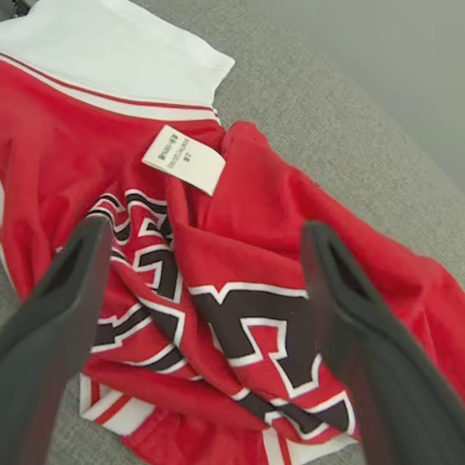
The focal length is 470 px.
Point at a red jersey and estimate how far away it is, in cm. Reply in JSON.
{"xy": [46, 97], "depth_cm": 19.8}
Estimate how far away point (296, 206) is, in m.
0.182
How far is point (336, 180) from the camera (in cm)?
28.3
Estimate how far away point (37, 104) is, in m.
0.196
